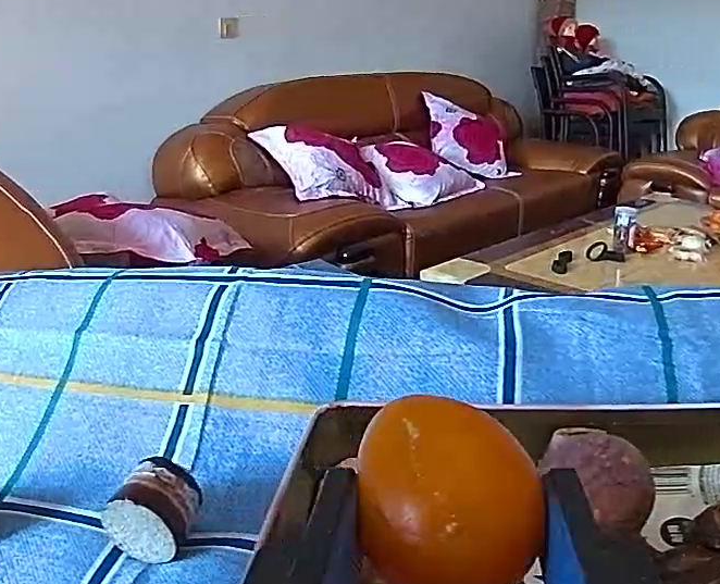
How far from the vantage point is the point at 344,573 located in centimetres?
9.5

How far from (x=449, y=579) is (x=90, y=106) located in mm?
2553

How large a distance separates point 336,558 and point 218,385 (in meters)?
0.245

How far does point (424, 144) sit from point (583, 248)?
144.4cm

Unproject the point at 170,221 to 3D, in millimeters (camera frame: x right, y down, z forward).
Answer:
(-435, -161, 1479)

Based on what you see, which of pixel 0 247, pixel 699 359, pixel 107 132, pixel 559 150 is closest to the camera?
pixel 699 359

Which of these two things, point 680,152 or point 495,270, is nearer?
point 495,270

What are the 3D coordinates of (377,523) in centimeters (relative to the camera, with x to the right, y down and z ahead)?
(0.2, 3.7, 10.4)

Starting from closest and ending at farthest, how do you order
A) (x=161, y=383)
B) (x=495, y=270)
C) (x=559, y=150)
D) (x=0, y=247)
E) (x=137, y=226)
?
(x=161, y=383) < (x=0, y=247) < (x=137, y=226) < (x=495, y=270) < (x=559, y=150)

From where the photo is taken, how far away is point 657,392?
292 millimetres

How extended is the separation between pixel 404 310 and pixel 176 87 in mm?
2484

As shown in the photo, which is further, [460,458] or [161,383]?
[161,383]

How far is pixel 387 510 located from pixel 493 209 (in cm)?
249.1

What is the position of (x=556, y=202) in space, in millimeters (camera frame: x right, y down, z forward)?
(862, -400, 2853)

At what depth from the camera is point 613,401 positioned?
0.962 feet

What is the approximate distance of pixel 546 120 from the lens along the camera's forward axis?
12.532ft

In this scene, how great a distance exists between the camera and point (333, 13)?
3.007 meters

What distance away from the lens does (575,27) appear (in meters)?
3.749

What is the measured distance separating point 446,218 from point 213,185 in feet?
2.771

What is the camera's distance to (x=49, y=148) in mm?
2232

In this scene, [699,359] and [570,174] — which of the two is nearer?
[699,359]

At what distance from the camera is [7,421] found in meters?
0.323

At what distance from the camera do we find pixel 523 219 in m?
2.680
